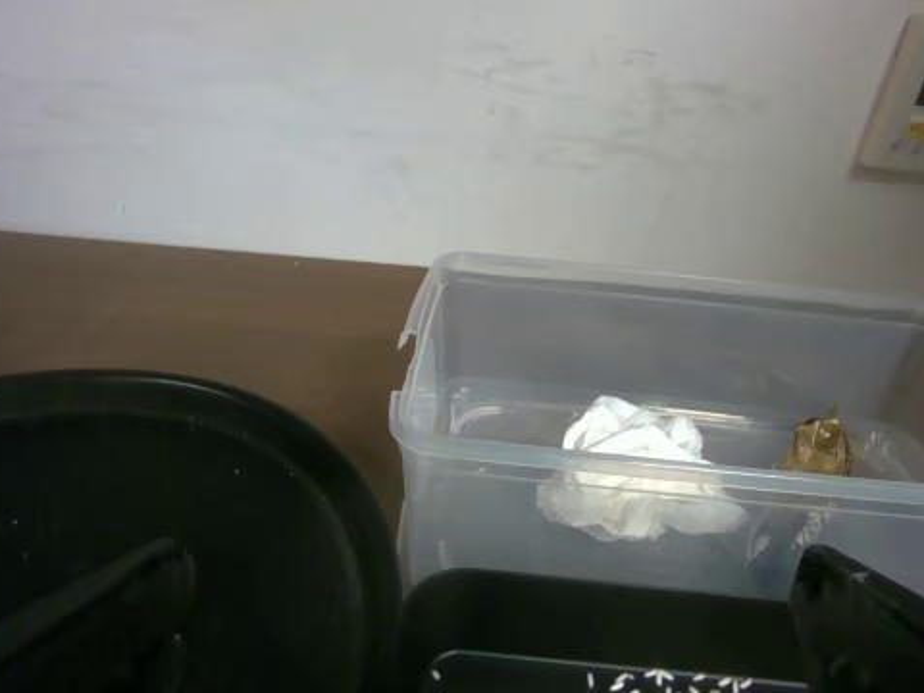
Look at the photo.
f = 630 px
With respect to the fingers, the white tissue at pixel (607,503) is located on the right.
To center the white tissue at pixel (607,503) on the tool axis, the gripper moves 4.3 cm right and 7.9 cm down.
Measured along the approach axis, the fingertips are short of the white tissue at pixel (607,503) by 11.5 cm.
